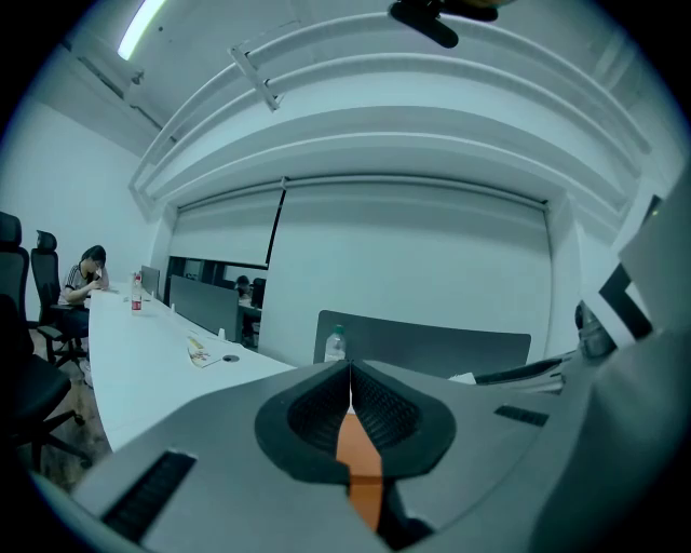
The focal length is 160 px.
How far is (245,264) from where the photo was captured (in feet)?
3.619

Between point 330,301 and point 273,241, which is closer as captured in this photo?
point 330,301

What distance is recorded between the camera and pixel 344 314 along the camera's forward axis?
568 mm

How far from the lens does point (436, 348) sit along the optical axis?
494 mm

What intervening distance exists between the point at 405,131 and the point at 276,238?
1014 mm

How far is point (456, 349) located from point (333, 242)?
2.544 feet

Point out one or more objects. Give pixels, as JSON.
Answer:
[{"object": "orange box", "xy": [362, 487]}]

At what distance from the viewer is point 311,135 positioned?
2.738 feet

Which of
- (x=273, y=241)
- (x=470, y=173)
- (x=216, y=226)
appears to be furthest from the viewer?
(x=216, y=226)

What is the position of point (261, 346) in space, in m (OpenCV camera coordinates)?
(-0.565, 0.446, 0.958)

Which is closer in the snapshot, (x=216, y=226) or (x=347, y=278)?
(x=347, y=278)

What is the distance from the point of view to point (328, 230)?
3.049 ft

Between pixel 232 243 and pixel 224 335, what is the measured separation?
0.767m

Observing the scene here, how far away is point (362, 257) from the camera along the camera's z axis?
865 mm

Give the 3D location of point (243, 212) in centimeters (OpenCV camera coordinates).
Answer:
(-84.3, -53.5, 113.8)

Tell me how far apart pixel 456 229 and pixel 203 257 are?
196.5 centimetres

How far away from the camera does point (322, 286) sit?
90.0 centimetres

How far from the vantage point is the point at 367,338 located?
54.6 cm
